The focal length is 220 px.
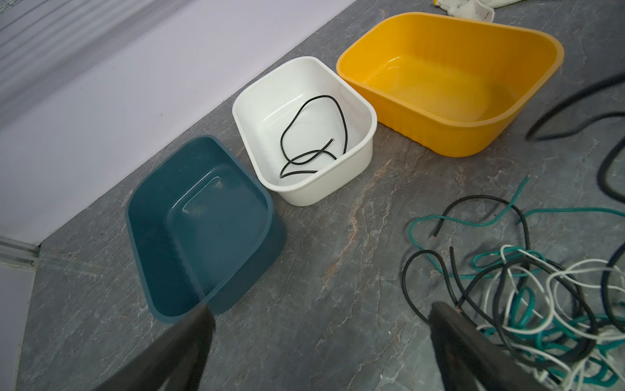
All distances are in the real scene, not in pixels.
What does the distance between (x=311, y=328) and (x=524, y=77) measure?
37.8 centimetres

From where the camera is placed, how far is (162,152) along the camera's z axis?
495mm

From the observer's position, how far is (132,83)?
17.52 inches

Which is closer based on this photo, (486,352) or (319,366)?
(486,352)

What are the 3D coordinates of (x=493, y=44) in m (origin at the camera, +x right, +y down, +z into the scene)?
(0.230, -0.180, 0.286)

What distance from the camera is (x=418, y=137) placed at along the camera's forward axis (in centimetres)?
28.6

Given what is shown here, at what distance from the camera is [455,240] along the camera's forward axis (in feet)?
0.762

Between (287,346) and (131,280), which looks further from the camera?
(131,280)

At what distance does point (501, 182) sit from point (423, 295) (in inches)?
5.86

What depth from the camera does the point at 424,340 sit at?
201 millimetres

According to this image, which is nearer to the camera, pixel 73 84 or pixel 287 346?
pixel 287 346

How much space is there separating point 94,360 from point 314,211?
34.7 centimetres

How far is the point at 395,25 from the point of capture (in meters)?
0.361

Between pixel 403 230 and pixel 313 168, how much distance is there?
0.497ft

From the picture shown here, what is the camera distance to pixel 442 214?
0.248 m

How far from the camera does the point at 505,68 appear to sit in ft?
0.953

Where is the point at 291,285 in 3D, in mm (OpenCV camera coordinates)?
(-30, 103, 261)
